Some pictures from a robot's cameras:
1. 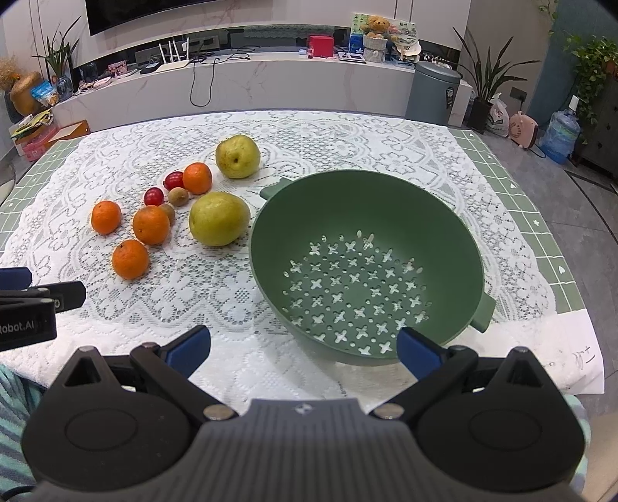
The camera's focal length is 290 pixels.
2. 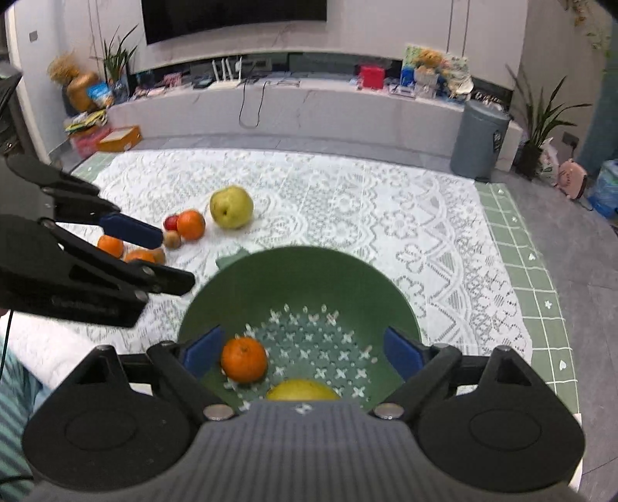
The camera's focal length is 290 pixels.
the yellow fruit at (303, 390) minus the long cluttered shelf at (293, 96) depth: -48 in
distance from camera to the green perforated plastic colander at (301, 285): 12 in
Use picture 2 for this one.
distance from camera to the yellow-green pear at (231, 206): 15 in
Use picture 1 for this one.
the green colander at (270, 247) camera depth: 10 in
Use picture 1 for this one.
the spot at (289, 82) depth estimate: 54 in
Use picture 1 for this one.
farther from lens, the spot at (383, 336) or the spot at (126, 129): the spot at (126, 129)
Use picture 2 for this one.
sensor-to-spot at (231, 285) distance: 11 in
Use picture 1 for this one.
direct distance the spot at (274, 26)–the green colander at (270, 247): 71 in
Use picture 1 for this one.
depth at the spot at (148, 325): 10 in
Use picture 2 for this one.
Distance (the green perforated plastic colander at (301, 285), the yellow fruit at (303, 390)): 5 in
